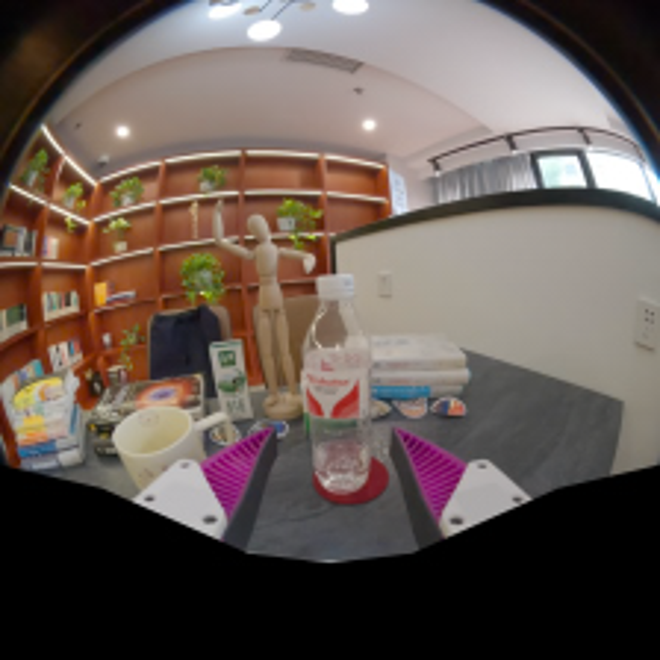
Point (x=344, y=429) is 9.8 cm above the work surface.
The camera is 23.0 cm above the work surface.
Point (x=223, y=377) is 8.1 cm above the work surface.
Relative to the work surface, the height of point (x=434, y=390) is 1.9 cm.
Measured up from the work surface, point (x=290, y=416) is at 0.0 cm.
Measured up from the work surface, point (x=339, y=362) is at 15.9 cm.
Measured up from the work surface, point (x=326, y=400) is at 12.7 cm.
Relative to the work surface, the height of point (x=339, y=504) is 0.0 cm.
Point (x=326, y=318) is 19.1 cm above the work surface.
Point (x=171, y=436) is 8.2 cm above the work surface.
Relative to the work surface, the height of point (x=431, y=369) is 5.3 cm.
